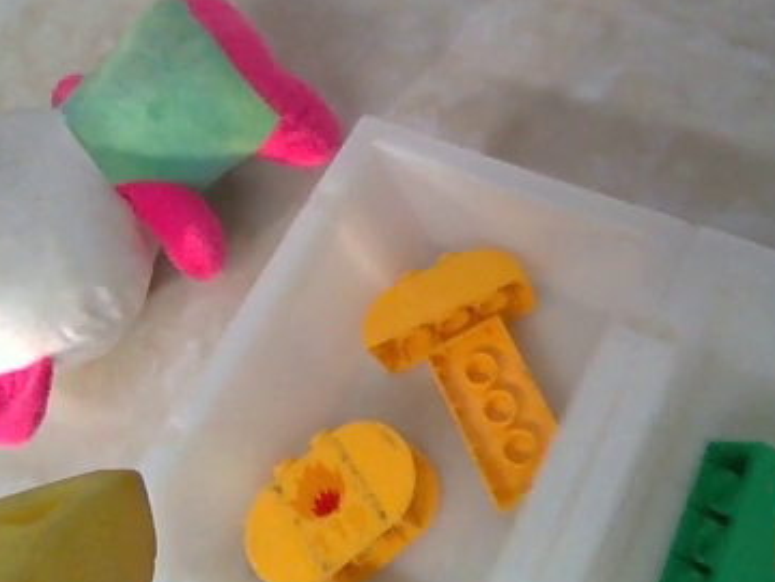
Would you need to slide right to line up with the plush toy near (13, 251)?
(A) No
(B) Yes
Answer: A
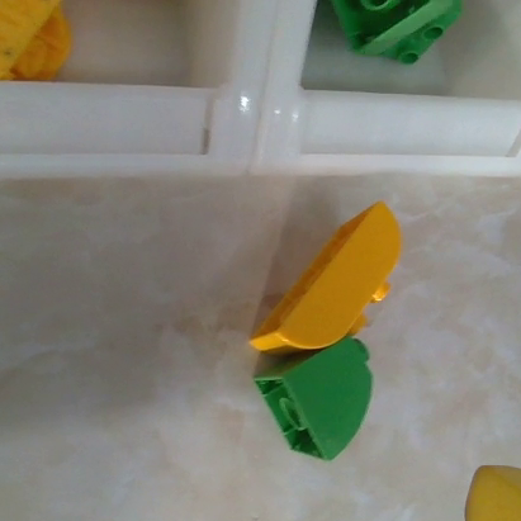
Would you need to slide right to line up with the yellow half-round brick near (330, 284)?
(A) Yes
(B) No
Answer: A
